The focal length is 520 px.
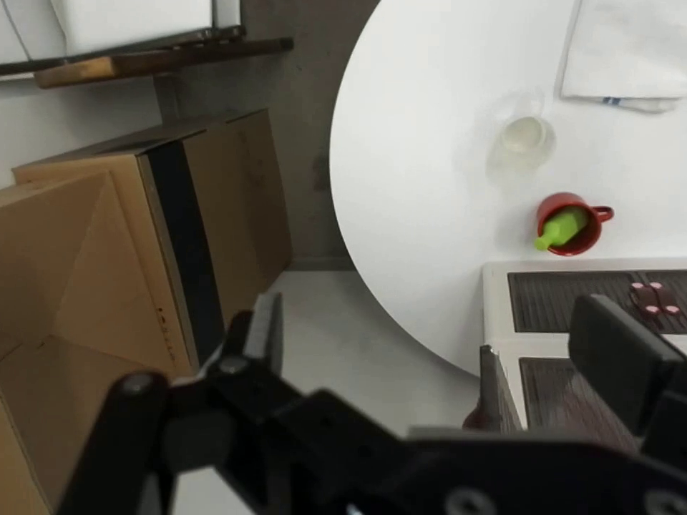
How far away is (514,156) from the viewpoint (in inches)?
33.95

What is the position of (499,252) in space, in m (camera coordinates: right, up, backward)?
(0.278, 0.010, -0.950)

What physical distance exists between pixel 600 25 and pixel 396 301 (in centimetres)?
56.9

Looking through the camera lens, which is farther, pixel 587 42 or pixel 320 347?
pixel 320 347

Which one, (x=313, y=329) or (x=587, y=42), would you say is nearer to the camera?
(x=587, y=42)

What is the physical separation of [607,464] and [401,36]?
0.81m

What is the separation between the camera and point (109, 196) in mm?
1040

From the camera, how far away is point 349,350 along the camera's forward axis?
136.9cm

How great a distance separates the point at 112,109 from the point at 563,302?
3.792 feet

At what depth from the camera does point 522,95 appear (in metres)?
0.81

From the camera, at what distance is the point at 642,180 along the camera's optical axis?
0.84 meters

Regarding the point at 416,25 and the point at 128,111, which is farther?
the point at 128,111

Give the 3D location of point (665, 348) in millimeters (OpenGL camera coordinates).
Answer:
(77, -22, -129)

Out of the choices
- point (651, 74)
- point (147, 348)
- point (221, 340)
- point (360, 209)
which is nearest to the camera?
point (651, 74)

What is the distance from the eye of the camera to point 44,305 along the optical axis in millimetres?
925

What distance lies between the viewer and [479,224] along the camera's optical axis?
93.5 centimetres

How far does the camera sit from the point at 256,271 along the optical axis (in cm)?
167.7

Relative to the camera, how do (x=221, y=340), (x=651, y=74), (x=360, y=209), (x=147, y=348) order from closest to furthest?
(x=651, y=74) < (x=360, y=209) < (x=147, y=348) < (x=221, y=340)

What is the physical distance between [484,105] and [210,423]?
2.662 feet

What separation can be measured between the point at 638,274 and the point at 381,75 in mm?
524

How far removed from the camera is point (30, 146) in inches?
43.08

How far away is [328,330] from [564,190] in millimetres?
796

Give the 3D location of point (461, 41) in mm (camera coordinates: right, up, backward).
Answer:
(178, 326, -797)
